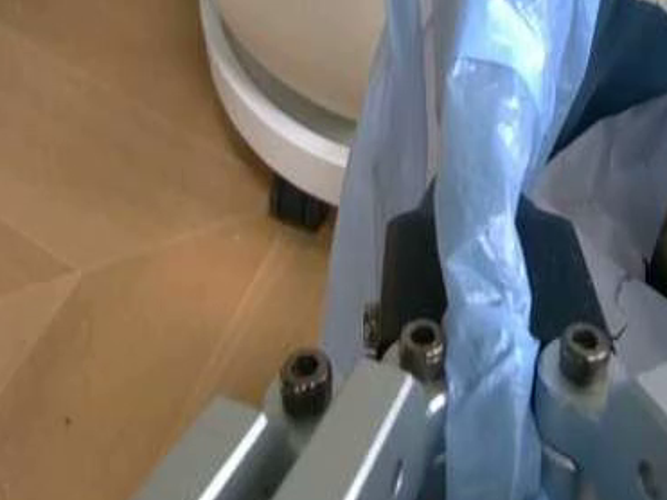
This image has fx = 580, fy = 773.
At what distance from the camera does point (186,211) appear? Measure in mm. 587 mm
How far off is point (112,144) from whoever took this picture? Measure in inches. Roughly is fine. 25 in
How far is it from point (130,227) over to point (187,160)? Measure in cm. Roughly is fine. 7 cm
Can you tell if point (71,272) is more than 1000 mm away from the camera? no
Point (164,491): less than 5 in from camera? yes
